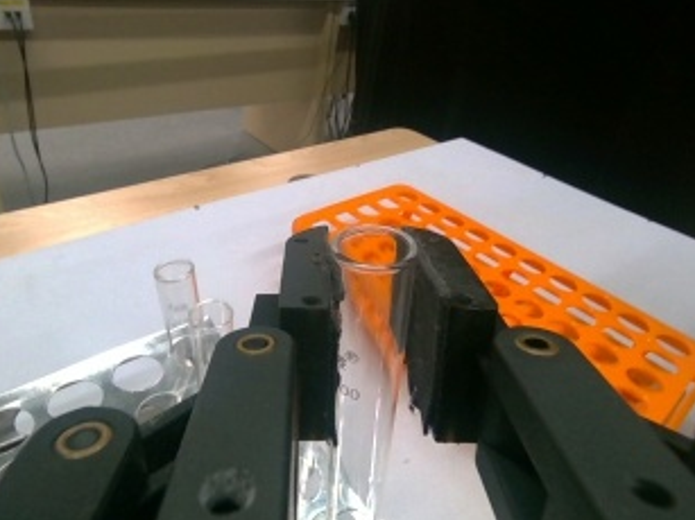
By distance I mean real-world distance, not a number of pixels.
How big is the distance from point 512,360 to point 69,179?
1.982 meters

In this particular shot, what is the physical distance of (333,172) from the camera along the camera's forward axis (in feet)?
1.743

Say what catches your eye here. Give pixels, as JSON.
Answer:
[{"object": "clear glass tube", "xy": [367, 365]}]

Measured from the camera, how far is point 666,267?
0.459 m

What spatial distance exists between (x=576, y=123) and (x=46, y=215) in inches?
44.16

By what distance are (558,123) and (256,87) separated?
1019 millimetres

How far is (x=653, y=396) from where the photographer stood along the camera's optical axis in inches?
9.96

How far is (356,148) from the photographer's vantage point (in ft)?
2.133

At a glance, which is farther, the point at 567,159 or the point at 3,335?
the point at 567,159

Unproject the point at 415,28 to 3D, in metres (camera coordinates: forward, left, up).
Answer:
(1.401, -0.189, 0.655)

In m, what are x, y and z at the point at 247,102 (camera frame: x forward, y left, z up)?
(1.746, 0.359, 0.566)

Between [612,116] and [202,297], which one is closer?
[202,297]

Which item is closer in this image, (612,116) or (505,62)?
(612,116)

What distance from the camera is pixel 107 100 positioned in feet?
4.689

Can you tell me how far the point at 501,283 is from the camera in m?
0.316

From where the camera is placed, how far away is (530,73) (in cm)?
122.6

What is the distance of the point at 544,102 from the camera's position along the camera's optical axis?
3.983 feet

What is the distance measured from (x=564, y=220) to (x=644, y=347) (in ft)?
0.817
